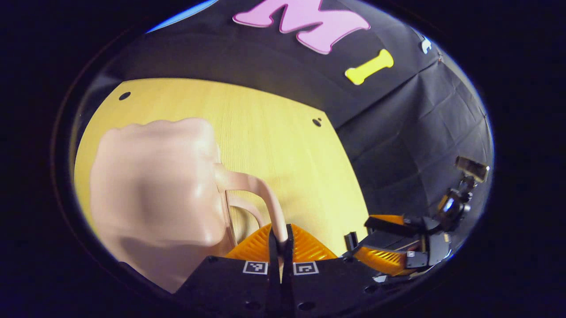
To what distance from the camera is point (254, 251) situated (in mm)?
81

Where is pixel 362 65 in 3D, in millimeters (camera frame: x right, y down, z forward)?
(322, -441, 372)

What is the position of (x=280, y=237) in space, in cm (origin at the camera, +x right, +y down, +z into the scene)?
(-0.2, 7.2, 10.2)

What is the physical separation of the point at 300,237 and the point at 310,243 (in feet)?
0.041

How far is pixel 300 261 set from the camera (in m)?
0.069

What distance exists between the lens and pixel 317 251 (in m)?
0.081

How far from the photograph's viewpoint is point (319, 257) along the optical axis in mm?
72

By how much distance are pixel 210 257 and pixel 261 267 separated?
33mm

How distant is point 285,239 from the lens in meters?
0.101

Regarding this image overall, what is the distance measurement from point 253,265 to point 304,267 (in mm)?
29

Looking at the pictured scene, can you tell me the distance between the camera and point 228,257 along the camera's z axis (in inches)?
2.74

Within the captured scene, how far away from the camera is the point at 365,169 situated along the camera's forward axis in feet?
2.900

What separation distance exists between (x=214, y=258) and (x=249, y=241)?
0.040m

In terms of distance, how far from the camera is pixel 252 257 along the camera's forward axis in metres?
0.073

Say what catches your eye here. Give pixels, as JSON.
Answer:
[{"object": "suitcase", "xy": [155, 194]}]
